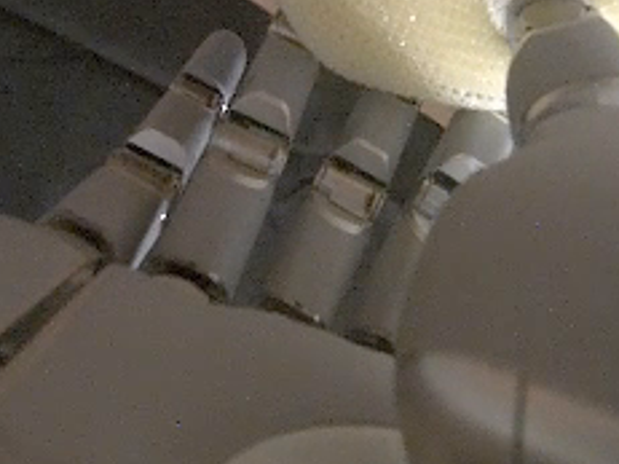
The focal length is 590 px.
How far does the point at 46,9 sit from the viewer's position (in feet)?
1.10

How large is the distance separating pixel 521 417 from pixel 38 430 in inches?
1.72

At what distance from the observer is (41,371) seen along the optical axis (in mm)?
63

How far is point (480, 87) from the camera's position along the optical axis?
0.424 ft

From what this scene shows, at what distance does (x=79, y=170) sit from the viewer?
351 mm

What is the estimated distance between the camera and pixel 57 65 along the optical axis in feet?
1.12

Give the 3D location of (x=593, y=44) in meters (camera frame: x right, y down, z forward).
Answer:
(0.043, -0.026, 0.087)

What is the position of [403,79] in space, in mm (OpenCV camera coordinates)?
(22, -33, 134)

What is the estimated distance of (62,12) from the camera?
0.34m

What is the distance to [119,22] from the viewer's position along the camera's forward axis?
0.35 metres

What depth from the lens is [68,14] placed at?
340mm

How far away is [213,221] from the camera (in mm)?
119

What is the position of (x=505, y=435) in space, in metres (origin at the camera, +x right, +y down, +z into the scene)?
(0.016, 0.015, 0.050)
